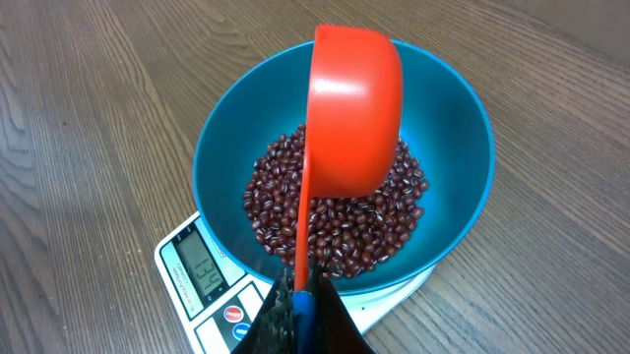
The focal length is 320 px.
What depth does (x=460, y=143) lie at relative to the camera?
0.189 meters

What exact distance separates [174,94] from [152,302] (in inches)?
8.98

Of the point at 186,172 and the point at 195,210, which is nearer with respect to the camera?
the point at 195,210

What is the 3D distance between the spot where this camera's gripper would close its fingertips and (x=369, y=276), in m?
0.104

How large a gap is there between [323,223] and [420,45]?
0.805 feet

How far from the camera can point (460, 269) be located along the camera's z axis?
233 millimetres

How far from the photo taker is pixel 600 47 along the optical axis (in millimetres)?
297

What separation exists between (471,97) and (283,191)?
0.127 m

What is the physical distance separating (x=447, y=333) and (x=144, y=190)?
0.291 metres

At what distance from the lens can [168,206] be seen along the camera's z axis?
0.300 m

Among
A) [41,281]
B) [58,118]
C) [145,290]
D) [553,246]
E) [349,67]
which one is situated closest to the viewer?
[349,67]

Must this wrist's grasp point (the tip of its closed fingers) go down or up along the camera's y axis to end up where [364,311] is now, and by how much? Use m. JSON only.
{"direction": "down", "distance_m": 0.054}

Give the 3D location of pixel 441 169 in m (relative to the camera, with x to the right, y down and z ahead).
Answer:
(0.085, -0.004, 0.209)

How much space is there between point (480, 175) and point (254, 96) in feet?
0.500

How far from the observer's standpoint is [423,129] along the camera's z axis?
8.82 inches

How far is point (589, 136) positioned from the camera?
0.263 m

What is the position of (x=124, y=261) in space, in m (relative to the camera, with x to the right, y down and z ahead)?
(-0.167, 0.076, 0.281)

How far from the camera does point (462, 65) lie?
32.1 centimetres

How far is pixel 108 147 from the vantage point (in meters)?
0.350

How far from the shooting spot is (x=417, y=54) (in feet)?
0.652

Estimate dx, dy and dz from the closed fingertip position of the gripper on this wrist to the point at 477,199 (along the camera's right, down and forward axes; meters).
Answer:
(0.079, -0.024, 0.057)

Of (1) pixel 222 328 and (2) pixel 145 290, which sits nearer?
(1) pixel 222 328

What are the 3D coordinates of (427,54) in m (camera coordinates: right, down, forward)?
(0.070, -0.074, 0.194)

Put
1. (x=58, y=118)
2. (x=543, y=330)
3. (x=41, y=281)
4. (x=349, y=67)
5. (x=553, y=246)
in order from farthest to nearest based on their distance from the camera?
(x=58, y=118) > (x=41, y=281) > (x=553, y=246) > (x=543, y=330) > (x=349, y=67)

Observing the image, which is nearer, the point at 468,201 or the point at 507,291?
the point at 468,201

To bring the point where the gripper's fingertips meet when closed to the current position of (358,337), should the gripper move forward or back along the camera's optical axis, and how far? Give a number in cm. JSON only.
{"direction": "back", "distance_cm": 3.5}

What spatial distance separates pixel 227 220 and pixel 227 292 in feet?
0.240
